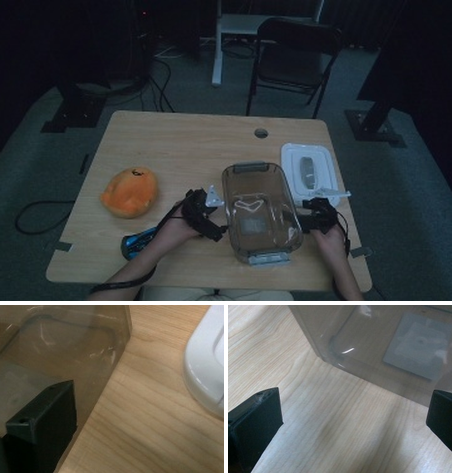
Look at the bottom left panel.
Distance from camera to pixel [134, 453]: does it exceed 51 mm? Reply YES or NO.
YES.
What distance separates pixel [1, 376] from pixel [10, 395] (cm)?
Approx. 2.5 cm.
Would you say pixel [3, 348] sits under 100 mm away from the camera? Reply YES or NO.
NO.
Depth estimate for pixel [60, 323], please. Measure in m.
Approx. 0.202 m.
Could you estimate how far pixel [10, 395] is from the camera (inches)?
Approx. 7.0 in.
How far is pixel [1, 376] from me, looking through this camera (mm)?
Approx. 190 mm.
